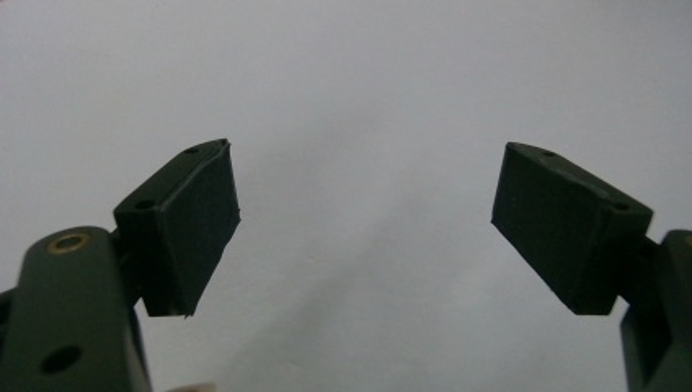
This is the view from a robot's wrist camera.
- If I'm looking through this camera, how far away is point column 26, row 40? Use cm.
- ~24.7 centimetres.
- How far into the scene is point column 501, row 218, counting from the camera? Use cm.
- ~10.5 centimetres.
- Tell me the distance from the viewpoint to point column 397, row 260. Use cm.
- ~15.7 centimetres.
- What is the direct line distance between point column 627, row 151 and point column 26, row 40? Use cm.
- ~38.3 centimetres.
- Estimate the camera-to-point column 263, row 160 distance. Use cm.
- ~18.7 centimetres.
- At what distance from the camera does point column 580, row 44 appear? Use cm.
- ~21.4 centimetres.
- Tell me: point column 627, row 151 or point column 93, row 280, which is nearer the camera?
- Point column 93, row 280.
